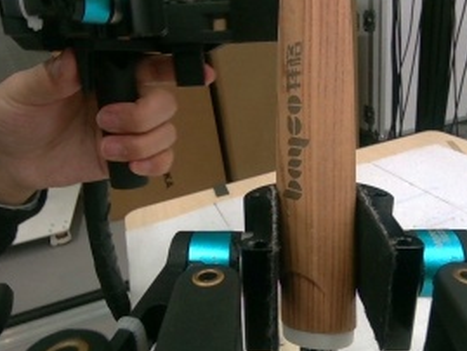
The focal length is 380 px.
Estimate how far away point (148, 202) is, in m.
1.906
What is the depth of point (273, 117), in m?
1.894
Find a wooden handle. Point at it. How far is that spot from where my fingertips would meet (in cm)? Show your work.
Where the fingertips would meet: pixel (306, 224), depth ≈ 11.2 cm
Wooden handle: pixel (318, 124), depth ≈ 8.4 cm
Forward = object depth - fingertip depth = 8.4 - 11.2 = -2.8 cm
Right of the fingertips ≈ 0.1 cm
Down from the fingertips ≈ -2.4 cm
Distance = sqrt(forward^2 + right^2 + down^2) = sqrt((-2.8)^2 + 0.1^2 + (-2.4)^2) = 3.7 cm
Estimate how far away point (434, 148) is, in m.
0.616
